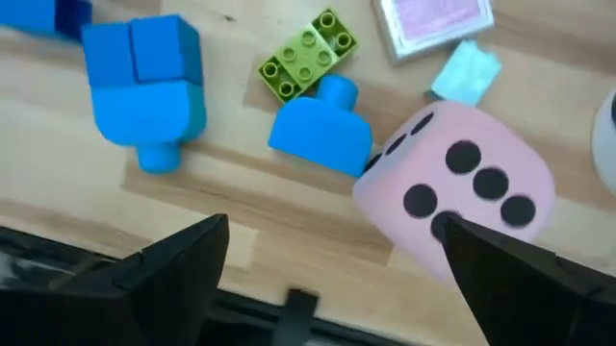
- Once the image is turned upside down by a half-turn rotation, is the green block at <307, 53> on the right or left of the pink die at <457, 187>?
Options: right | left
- right
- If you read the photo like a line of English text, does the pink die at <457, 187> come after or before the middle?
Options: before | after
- after
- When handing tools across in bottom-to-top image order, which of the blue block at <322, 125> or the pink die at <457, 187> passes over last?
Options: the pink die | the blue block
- the blue block
